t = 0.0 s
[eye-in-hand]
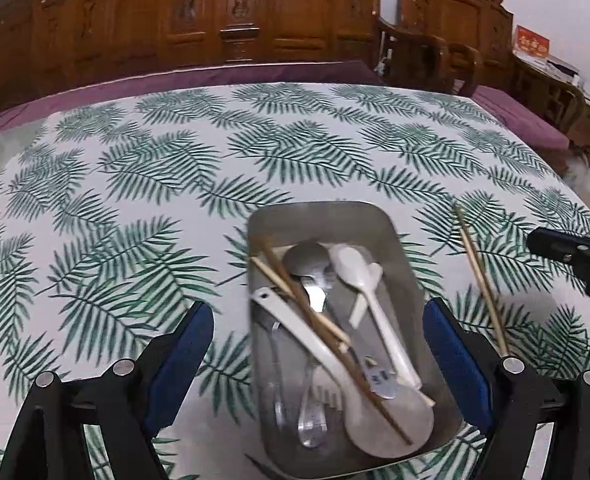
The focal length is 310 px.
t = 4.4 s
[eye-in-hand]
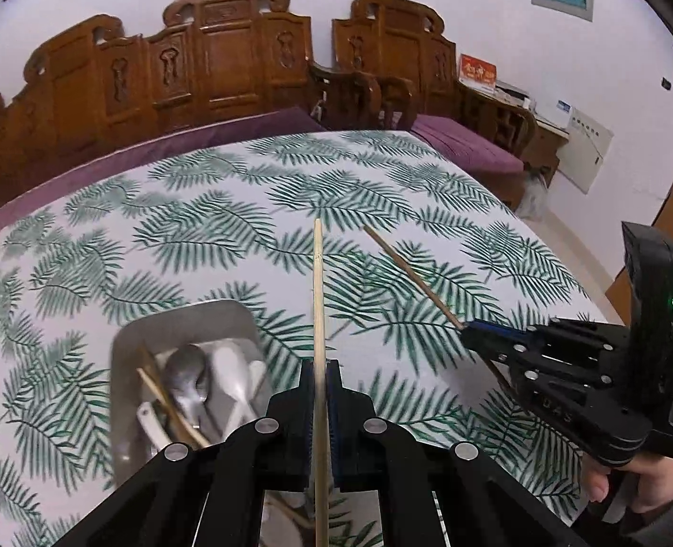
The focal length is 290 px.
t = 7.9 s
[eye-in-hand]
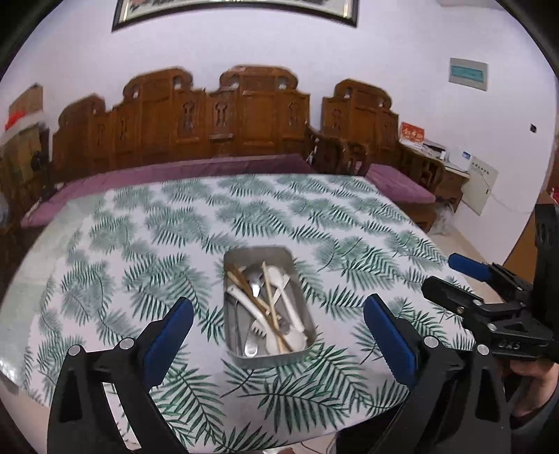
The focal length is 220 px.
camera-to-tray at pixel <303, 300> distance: 32 centimetres
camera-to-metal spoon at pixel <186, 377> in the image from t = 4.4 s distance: 20 centimetres
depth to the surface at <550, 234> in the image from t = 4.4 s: 138 centimetres
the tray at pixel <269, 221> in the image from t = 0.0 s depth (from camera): 27 centimetres
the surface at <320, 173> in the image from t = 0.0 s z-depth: 38 centimetres
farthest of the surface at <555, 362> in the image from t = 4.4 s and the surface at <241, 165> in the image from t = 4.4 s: the surface at <241, 165> in the image from t = 4.4 s
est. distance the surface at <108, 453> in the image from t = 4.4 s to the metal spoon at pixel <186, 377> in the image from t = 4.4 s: 11 centimetres
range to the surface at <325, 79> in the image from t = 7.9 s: 121 centimetres
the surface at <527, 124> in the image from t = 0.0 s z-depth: 85 centimetres
